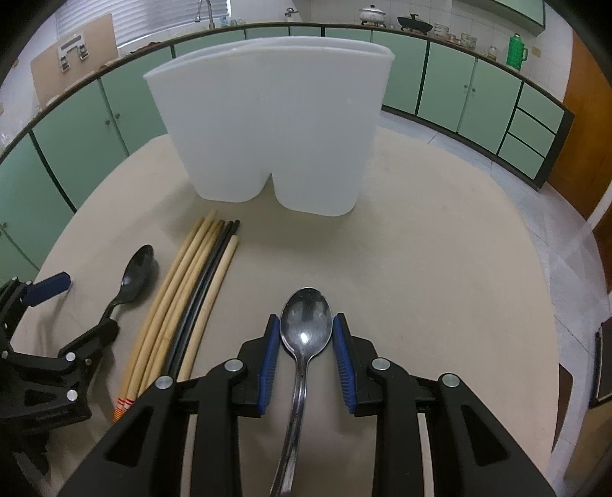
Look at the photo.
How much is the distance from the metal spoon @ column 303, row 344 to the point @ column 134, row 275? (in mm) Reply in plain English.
roughly 127mm
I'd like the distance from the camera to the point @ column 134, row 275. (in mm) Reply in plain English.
Approximately 135mm.
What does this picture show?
It shows black grippers with blue pads working with spoons on a kitchen table that also holds chopsticks and a white container.
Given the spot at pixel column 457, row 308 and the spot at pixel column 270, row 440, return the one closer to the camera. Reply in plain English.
The nearer one is the spot at pixel column 270, row 440.
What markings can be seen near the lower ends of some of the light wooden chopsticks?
They have red bands near their lower ends.
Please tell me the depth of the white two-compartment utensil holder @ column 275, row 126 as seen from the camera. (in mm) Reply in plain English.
I'd say 119mm.
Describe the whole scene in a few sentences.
A pale table in a kitchen holds a white two-part container, a bundle of light wooden and black chopsticks, and spoons. Black gripper jaws with blue pads are positioned around one spoon in the foreground, and another black gripper is at the left. Green cabinets curve around the background, with cookware on the counter.
